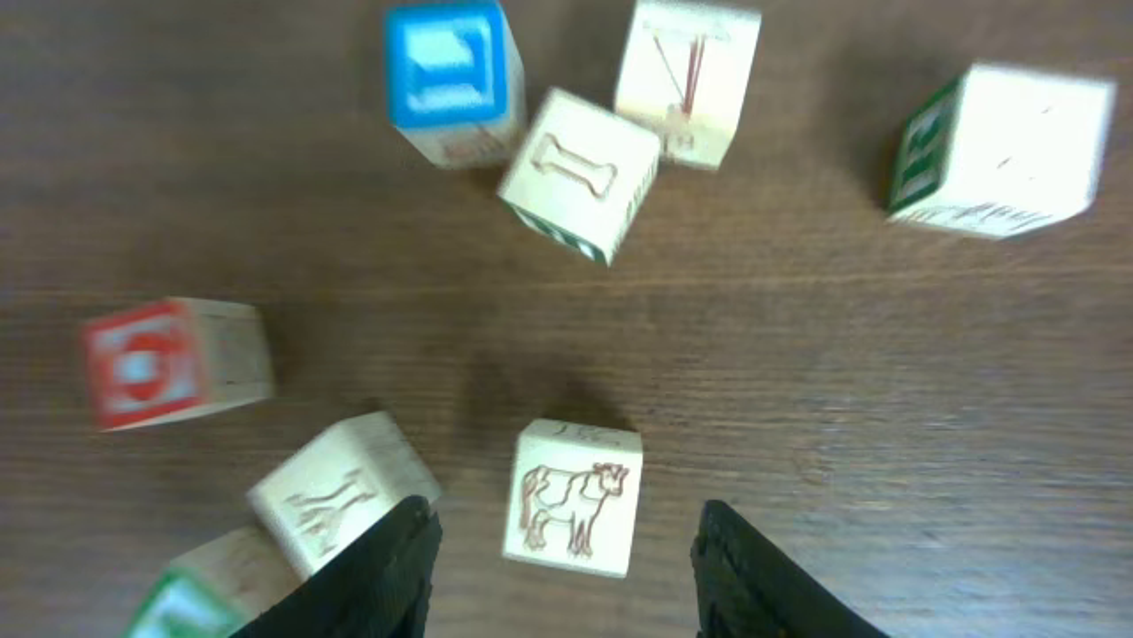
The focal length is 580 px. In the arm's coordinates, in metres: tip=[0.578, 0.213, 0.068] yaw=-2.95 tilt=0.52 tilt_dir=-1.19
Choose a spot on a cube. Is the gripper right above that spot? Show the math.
Cube: pixel (1001, 151)
Spot straight below the gripper: (581, 474)
Error right in the image ≈ 0.101 m
Error up in the image ≈ 0.078 m
Image right, in the arm's axes = (cos(yaw), sin(yaw)) = (cos(-2.95), sin(-2.95)) = (-0.982, -0.190)
Image up, in the arm's axes = (-sin(yaw), cos(yaw)) = (0.190, -0.982)
Move = error right × image right + error up × image up = 0.101 × (-0.982, -0.190) + 0.078 × (0.190, -0.982) = (-0.084, -0.096) m
Target = tip + move = (0.578, 0.213) + (-0.084, -0.096) = (0.494, 0.117) m
Length of the move = √((-0.084)² + (-0.096)²) = 0.128 m
Lined up (within 0.02 m)? 0.128 ≥ 0.02, so no
